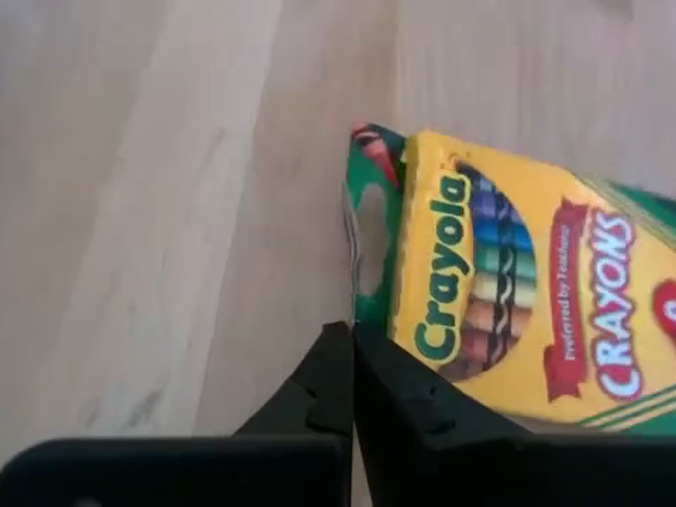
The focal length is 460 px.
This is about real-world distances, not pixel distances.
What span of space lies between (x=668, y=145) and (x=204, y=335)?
164 mm

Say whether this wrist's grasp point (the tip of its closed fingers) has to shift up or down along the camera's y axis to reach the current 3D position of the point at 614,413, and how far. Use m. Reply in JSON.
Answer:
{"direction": "down", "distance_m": 0.019}

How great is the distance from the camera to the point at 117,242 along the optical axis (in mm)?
137

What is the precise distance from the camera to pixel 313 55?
6.66 inches

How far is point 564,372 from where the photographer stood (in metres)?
0.12

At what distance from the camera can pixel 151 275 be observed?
5.27 inches

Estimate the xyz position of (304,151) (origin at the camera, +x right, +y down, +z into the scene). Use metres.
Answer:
(-0.011, -0.034, 0.153)

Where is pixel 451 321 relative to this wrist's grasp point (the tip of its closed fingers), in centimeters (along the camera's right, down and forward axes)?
(2.4, -0.4, 0.2)

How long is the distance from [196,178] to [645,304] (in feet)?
0.44

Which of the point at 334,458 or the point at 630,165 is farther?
the point at 630,165

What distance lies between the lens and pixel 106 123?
154 mm

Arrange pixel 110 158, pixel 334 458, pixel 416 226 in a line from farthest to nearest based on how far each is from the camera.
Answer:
1. pixel 110 158
2. pixel 416 226
3. pixel 334 458

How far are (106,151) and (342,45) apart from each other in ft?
0.31

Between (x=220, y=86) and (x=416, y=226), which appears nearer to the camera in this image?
(x=416, y=226)

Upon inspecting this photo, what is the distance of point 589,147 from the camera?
0.520ft

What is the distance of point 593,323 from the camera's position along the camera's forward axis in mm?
120

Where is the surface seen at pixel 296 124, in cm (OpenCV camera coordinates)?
(-1.5, -4.4, 15.7)

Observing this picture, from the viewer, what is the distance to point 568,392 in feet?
0.37

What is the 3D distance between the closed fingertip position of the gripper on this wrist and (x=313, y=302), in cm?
2.6

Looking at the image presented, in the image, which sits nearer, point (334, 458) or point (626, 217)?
point (334, 458)

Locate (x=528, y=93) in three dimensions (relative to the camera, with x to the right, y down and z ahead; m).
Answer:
(0.067, -0.057, 0.166)

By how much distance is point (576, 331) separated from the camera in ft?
0.39

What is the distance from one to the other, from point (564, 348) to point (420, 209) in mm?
50

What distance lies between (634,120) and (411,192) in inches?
3.86

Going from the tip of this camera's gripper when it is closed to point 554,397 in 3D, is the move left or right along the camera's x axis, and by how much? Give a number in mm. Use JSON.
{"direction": "right", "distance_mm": 49}

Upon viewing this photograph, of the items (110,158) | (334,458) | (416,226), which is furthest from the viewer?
(110,158)

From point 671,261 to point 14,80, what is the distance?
22.3 centimetres
